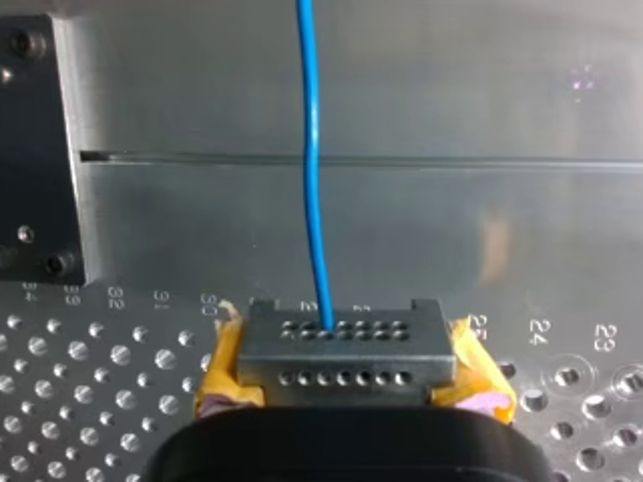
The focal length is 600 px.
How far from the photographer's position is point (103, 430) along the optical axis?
0.853 ft

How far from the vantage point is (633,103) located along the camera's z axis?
0.176m

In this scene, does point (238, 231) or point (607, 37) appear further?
point (238, 231)

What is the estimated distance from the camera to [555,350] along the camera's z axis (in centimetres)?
19.9

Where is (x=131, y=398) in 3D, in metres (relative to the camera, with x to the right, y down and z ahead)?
(-0.080, 0.066, 0.254)

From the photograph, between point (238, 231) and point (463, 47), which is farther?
point (238, 231)

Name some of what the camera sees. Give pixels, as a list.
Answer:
- cable (310, 99)
- grey block (342, 352)

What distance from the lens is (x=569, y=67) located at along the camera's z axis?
17.8cm

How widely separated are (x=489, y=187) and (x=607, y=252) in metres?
0.041

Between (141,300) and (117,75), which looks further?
(141,300)

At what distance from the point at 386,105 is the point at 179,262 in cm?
9.7

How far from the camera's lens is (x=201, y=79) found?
8.28 inches

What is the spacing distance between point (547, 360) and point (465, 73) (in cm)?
9.8

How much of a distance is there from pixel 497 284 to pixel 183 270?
0.115m

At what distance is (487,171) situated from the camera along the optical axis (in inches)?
7.55

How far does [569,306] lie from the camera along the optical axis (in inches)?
7.66

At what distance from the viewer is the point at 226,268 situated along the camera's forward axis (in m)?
0.226

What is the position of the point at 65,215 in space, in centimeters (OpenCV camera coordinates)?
(-9.8, -0.9, 23.4)
